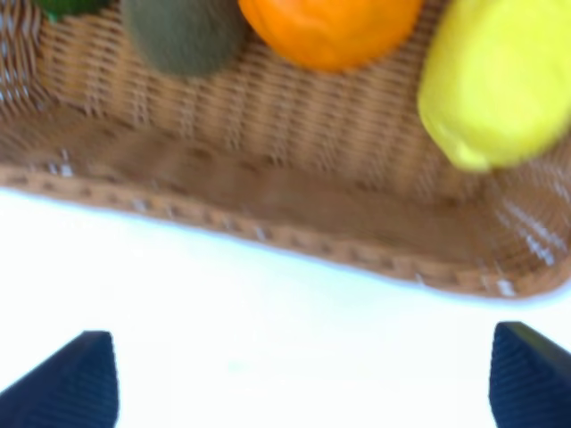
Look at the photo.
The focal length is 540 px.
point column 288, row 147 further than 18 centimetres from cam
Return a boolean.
true

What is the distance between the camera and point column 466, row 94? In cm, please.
roughly 21.0 centimetres

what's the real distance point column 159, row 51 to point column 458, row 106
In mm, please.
roughly 127 millimetres

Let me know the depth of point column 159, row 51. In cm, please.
roughly 23.3 centimetres

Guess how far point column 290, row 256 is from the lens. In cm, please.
roughly 29.5 centimetres

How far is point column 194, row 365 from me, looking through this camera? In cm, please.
roughly 30.6 centimetres

